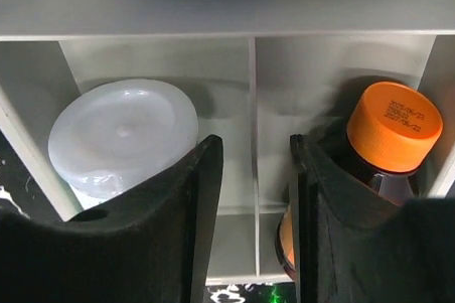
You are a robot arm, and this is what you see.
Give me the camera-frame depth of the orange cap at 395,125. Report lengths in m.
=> It's roughly 0.130 metres from the lens.
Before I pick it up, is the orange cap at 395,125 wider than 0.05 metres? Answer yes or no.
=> no
